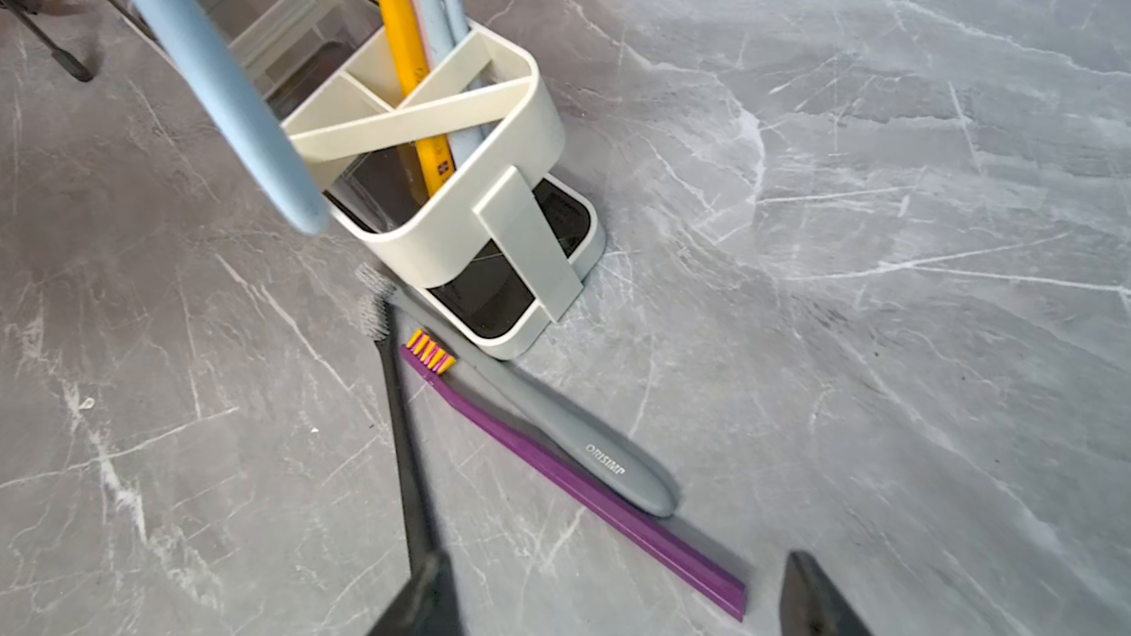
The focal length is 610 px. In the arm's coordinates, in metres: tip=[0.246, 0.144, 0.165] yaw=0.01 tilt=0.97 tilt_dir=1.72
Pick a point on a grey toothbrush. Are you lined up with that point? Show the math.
Grey toothbrush: at (606, 461)
Where the gripper would land if lowered straight down: (699, 587)
Error right in the picture ≈ -0.037 m
Error up in the picture ≈ 0.042 m
Picture right, in the arm's axes = (cos(yaw), sin(yaw)) = (cos(0.01), sin(0.01)) = (1.000, 0.010)
Picture up, in the arm's axes = (-sin(yaw), cos(yaw)) = (-0.010, 1.000)
Move = error right × picture right + error up × picture up = -0.037 × (1.000, 0.010) + 0.042 × (-0.010, 1.000) = (-0.037, 0.042) m
New position = tip + move = (0.246, 0.144) + (-0.037, 0.042) = (0.209, 0.186) m
Distance to move = √((-0.037)² + 0.042²) = 0.056 m
Lined up (within 0.02 m)? 0.056 ≥ 0.02, so no
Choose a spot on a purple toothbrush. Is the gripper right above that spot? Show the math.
Purple toothbrush: at (671, 551)
Where the gripper would land if lowered straight down: (699, 587)
Error right in the picture ≈ -0.010 m
Error up in the picture ≈ 0.011 m
Picture right, in the arm's axes = (cos(yaw), sin(yaw)) = (cos(0.01), sin(0.01)) = (1.000, 0.010)
Picture up, in the arm's axes = (-sin(yaw), cos(yaw)) = (-0.010, 1.000)
Move = error right × picture right + error up × picture up = -0.010 × (1.000, 0.010) + 0.011 × (-0.010, 1.000) = (-0.010, 0.011) m
New position = tip + move = (0.246, 0.144) + (-0.010, 0.011) = (0.236, 0.155) m
Distance to move = √((-0.010)² + 0.011²) = 0.015 m
Lined up (within 0.02 m)? 0.015 < 0.02, so yes
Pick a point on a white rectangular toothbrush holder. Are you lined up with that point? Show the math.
White rectangular toothbrush holder: at (445, 235)
Where the gripper would land if lowered straight down: (699, 587)
Error right in the picture ≈ -0.070 m
Error up in the picture ≈ 0.095 m
Picture right, in the arm's axes = (cos(yaw), sin(yaw)) = (cos(0.01), sin(0.01)) = (1.000, 0.010)
Picture up, in the arm's axes = (-sin(yaw), cos(yaw)) = (-0.010, 1.000)
Move = error right × picture right + error up × picture up = -0.070 × (1.000, 0.010) + 0.095 × (-0.010, 1.000) = (-0.071, 0.094) m
New position = tip + move = (0.246, 0.144) + (-0.071, 0.094) = (0.175, 0.238) m
Distance to move = √((-0.071)² + 0.094²) = 0.118 m
Lined up (within 0.02 m)? 0.118 ≥ 0.02, so no
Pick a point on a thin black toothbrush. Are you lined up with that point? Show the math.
Thin black toothbrush: at (403, 443)
Where the gripper would land if lowered straight down: (699, 587)
Error right in the picture ≈ -0.128 m
Error up in the picture ≈ 0.051 m
Picture right, in the arm's axes = (cos(yaw), sin(yaw)) = (cos(0.01), sin(0.01)) = (1.000, 0.010)
Picture up, in the arm's axes = (-sin(yaw), cos(yaw)) = (-0.010, 1.000)
Move = error right × picture right + error up × picture up = -0.128 × (1.000, 0.010) + 0.051 × (-0.010, 1.000) = (-0.129, 0.050) m
New position = tip + move = (0.246, 0.144) + (-0.129, 0.050) = (0.117, 0.194) m
Distance to move = √((-0.129)² + 0.050²) = 0.138 m
Lined up (within 0.02 m)? 0.138 ≥ 0.02, so no
